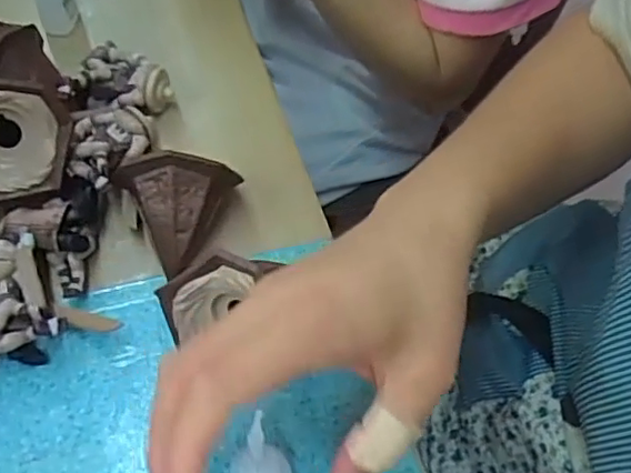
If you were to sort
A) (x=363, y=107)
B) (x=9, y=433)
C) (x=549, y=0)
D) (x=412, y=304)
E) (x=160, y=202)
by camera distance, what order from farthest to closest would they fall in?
(x=363, y=107)
(x=549, y=0)
(x=160, y=202)
(x=9, y=433)
(x=412, y=304)

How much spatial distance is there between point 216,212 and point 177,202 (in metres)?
0.022

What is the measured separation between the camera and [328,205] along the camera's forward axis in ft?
2.307

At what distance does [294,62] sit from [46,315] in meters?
0.433

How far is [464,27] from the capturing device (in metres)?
0.469

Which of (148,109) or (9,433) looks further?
(148,109)

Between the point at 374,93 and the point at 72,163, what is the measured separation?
1.203 ft

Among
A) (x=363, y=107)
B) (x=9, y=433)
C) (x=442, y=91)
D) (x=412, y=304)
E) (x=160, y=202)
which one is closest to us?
(x=412, y=304)

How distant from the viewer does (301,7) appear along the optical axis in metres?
0.660

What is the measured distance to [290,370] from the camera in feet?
0.716

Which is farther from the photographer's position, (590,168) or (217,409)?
(590,168)

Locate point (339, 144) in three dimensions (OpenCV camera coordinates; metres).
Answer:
(0.024, -0.091, 0.663)

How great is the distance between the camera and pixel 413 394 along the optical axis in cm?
23.6

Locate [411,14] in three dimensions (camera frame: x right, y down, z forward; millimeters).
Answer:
(73, -169, 507)

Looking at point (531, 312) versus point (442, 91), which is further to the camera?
point (442, 91)

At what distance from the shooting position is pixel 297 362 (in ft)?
0.718

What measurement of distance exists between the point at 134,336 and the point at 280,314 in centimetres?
13.3

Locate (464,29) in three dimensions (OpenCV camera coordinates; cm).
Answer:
(10.5, -14.6, 47.1)

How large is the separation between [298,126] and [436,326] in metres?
0.428

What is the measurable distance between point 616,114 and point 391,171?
1.229 feet

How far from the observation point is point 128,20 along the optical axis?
52.3 centimetres

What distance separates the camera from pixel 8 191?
1.127 ft

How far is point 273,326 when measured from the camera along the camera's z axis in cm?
22.5
